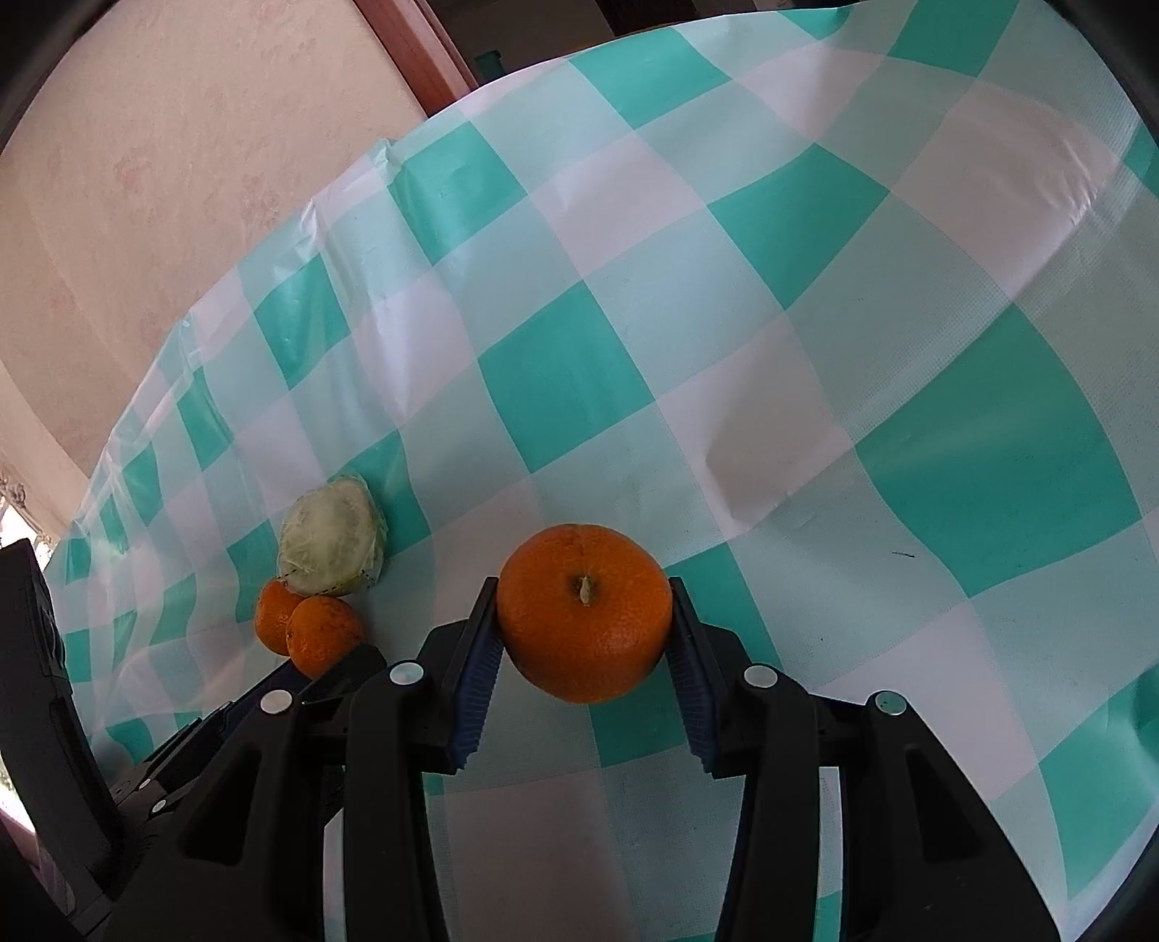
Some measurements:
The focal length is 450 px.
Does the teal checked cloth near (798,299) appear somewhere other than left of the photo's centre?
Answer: Yes
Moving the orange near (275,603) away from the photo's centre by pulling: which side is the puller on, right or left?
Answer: Left
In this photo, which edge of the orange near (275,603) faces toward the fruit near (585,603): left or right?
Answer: Right
